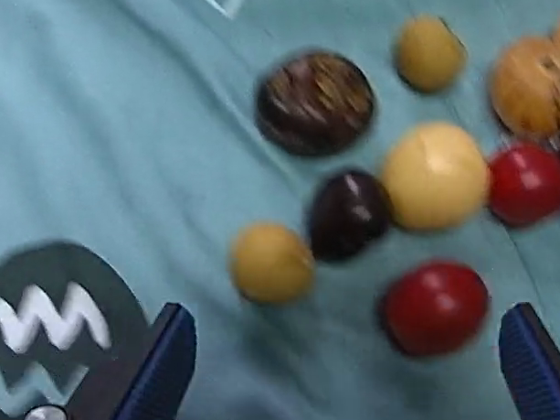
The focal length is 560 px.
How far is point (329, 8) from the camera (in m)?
0.232
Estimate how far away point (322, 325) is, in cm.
18.1
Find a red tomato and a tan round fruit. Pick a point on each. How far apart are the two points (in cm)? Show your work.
Red tomato: at (530, 181), depth ≈ 19.0 cm
Tan round fruit: at (434, 177), depth ≈ 17.9 cm
Difference across the image ≈ 3.6 cm
Depth difference = 19.0 − 17.9 = 1.1 cm
Total distance = √(difference across the image² + depth difference²) = √(3.6² + 1.1²) = 3.8 cm
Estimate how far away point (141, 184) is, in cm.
19.0
